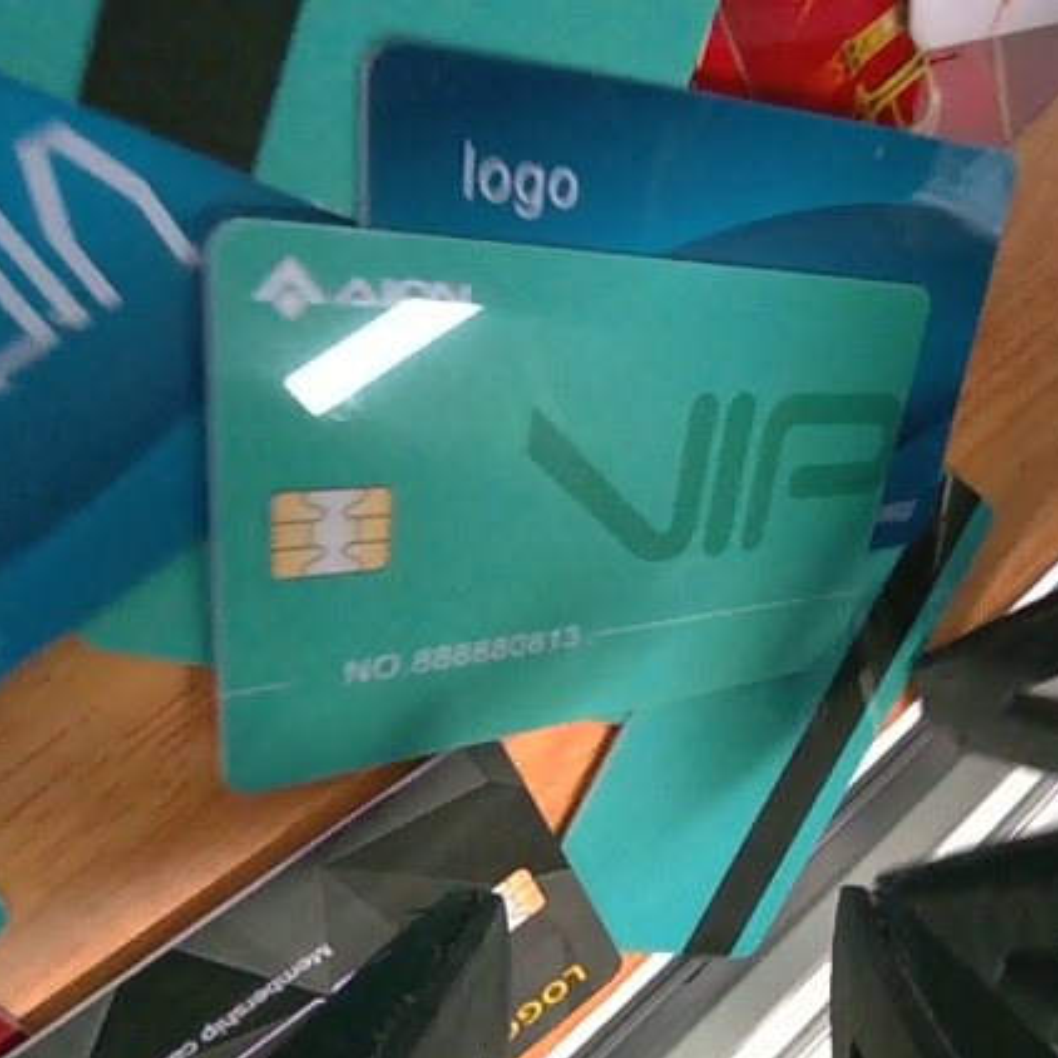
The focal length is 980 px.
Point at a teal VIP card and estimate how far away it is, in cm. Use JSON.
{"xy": [540, 487], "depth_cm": 10.3}
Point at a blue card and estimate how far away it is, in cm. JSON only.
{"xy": [485, 149], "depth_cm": 8.5}
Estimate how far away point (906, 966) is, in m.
0.075
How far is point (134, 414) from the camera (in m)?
0.078
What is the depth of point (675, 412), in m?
0.109
